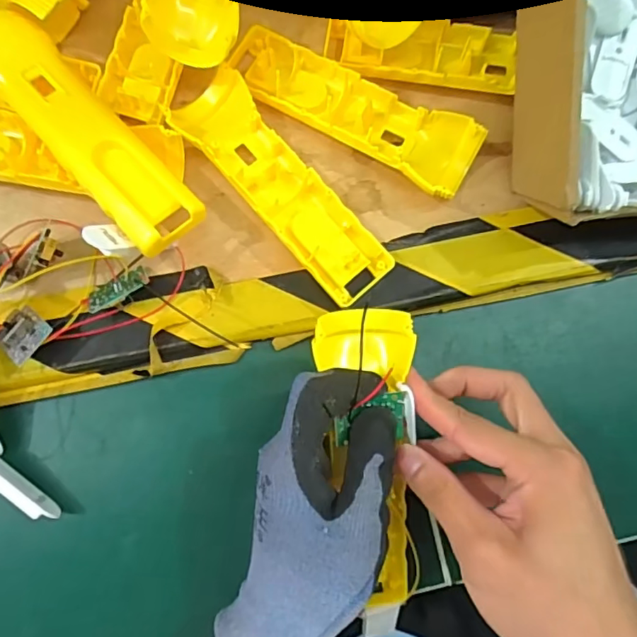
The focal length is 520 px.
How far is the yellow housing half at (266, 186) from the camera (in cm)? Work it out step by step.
Opposite edges: (201, 95), (372, 284)
True size ≈ 15.5 cm
Size in the image = √((372 - 201)² + (284 - 95)²) = 255 px
Distance from the camera = focal length × true size / size in the image = 520 × 15.5 / 255 = 31.6 cm
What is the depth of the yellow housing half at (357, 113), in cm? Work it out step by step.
Opposite edges: (241, 42), (470, 167)
True size ≈ 16.2 cm
Size in the image = √((470 - 241)² + (167 - 42)²) = 261 px
Distance from the camera = focal length × true size / size in the image = 520 × 16.2 / 261 = 32.3 cm
